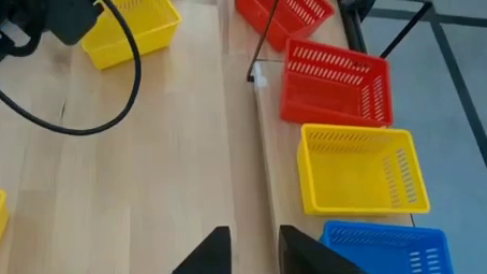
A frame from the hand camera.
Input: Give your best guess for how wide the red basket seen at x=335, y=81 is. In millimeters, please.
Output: About 147 millimeters
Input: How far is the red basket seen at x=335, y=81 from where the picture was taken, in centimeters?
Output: About 53.6 centimeters
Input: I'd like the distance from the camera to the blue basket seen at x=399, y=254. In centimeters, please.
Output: About 45.0 centimeters
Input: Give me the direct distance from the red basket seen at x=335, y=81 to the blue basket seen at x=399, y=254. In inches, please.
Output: About 10.6 inches
